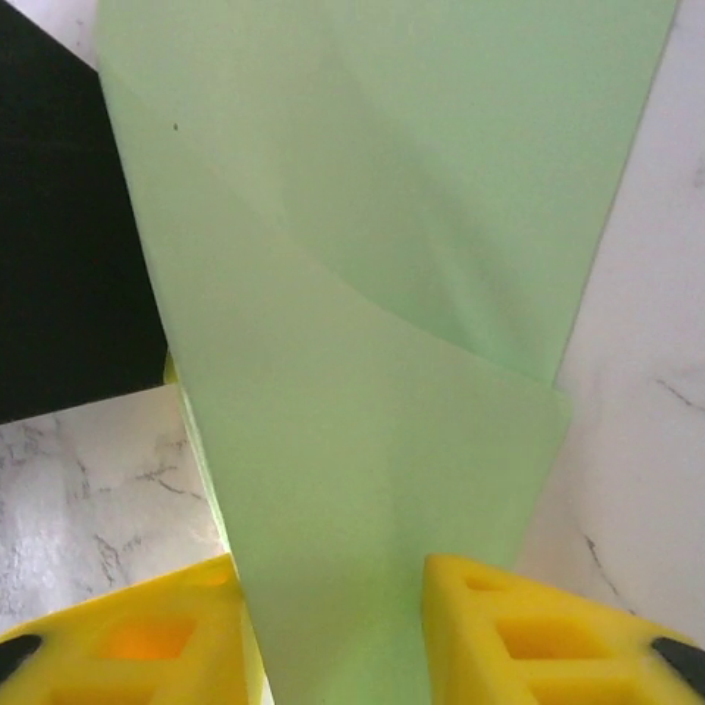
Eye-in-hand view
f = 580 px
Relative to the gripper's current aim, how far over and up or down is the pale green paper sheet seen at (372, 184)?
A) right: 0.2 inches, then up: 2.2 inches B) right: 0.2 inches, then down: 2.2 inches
A)
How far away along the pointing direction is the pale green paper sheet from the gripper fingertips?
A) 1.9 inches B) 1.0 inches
A)
